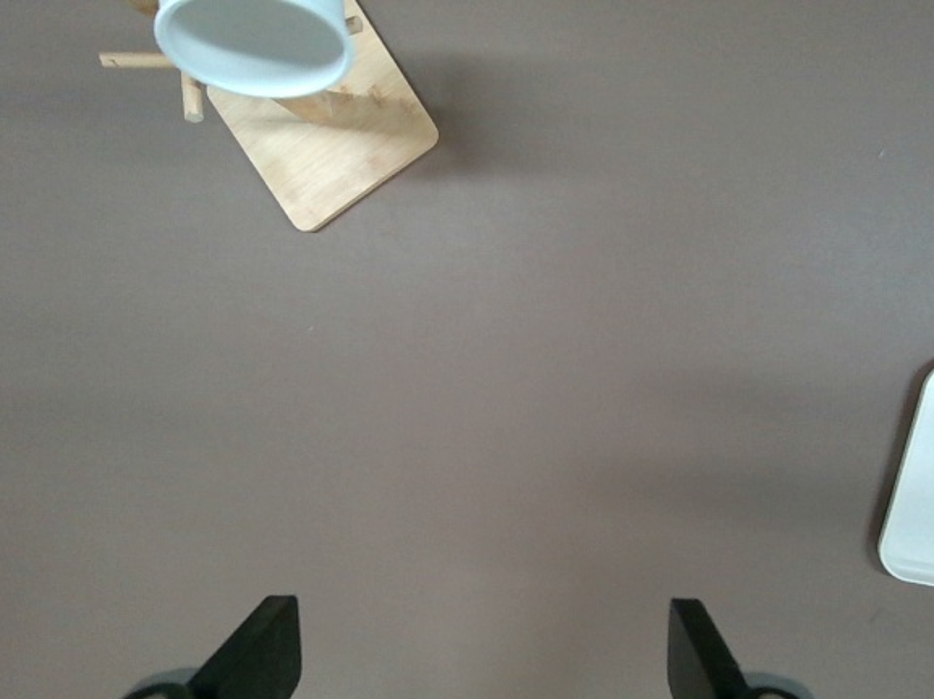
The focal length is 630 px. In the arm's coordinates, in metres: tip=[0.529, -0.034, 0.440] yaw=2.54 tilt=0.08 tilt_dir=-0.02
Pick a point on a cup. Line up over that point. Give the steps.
Cup: at (246, 47)
Spot straight below the gripper: (543, 398)
Error right in the picture ≈ -0.139 m
Error up in the picture ≈ 0.222 m
Picture right, in the arm's axes = (cos(yaw), sin(yaw)) = (cos(2.54), sin(2.54)) = (-0.824, 0.566)
Picture up, in the arm's axes = (-sin(yaw), cos(yaw)) = (-0.566, -0.824)
Move = error right × picture right + error up × picture up = -0.139 × (-0.824, 0.566) + 0.222 × (-0.566, -0.824) = (-0.011, -0.262) m
Goal = tip + move = (0.529, -0.034) + (-0.011, -0.262) = (0.518, -0.296) m
Length of the move = √((-0.011)² + (-0.262)²) = 0.262 m
Lined up before the move (within 0.02 m)? 0.262 ≥ 0.02, so no
